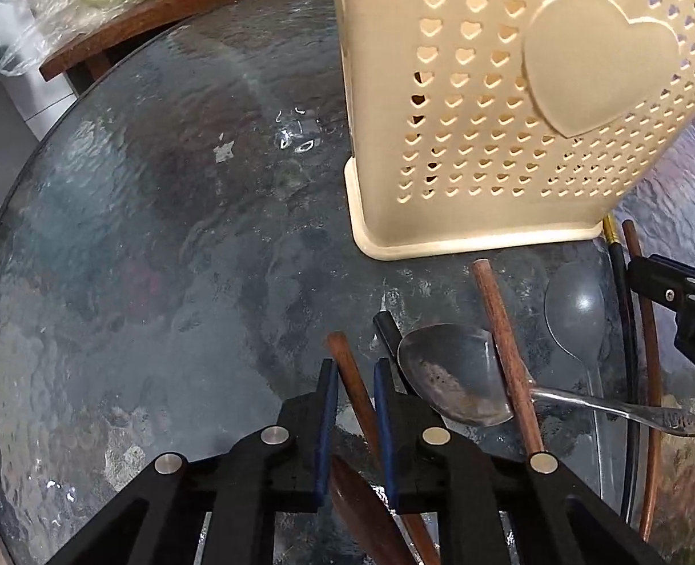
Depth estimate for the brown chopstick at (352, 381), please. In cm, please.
The depth is 12 centimetres.
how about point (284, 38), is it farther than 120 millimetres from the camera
yes
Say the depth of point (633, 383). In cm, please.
That's 12 centimetres.
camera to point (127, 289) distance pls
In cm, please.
Maybe 15 centimetres.
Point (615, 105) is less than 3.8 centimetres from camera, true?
no
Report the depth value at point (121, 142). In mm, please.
Roughly 202 millimetres from the viewpoint.
